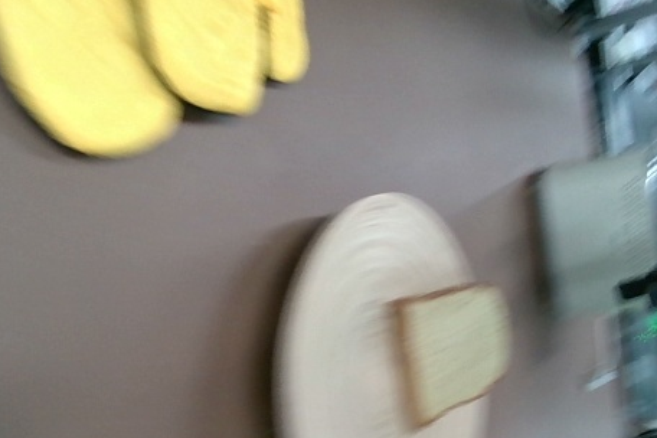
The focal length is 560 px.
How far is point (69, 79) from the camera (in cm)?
26.7
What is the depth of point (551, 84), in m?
1.106
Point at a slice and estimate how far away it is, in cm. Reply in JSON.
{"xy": [453, 330], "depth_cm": 49.4}
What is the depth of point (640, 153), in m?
0.805
